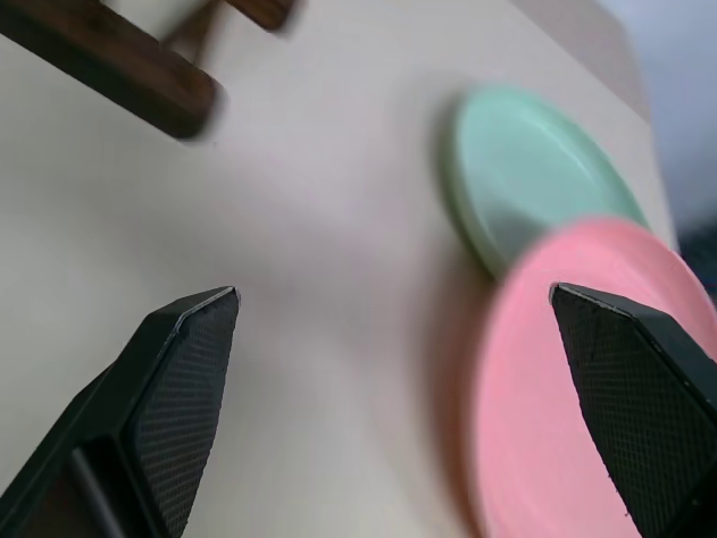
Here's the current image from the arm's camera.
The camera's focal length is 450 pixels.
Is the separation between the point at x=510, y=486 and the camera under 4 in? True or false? False.
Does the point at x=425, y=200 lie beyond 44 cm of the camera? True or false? False.
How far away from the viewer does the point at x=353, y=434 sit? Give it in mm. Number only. 173
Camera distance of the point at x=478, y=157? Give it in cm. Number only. 28.2
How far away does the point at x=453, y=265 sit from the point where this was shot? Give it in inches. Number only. 9.4
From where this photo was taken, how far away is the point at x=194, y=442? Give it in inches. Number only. 3.0
